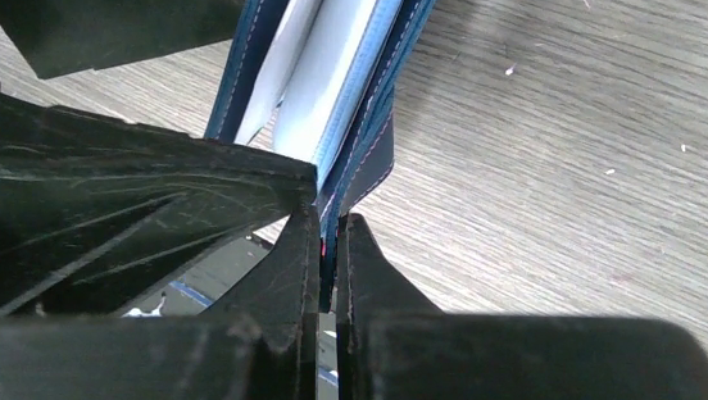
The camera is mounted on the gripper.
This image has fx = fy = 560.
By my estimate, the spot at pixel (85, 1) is 6.4 inches from the camera.
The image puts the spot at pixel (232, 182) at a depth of 5.1 inches.
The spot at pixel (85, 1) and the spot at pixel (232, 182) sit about 3.3 inches from each other.
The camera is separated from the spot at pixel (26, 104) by 3.9 inches.
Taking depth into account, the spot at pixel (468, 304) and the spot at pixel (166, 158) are 6.7 inches apart.
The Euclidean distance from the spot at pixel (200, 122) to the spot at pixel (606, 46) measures 7.4 inches.
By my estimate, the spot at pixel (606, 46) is 7.0 inches from the camera.
